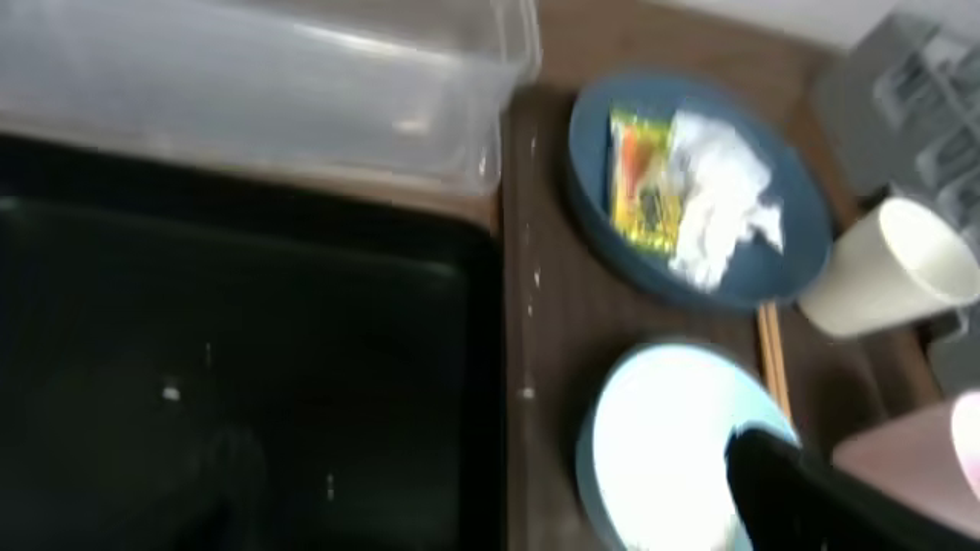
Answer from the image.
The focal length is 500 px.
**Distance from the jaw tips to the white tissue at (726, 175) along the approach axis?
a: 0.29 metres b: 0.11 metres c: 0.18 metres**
a

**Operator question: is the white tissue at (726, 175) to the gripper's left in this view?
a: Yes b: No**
b

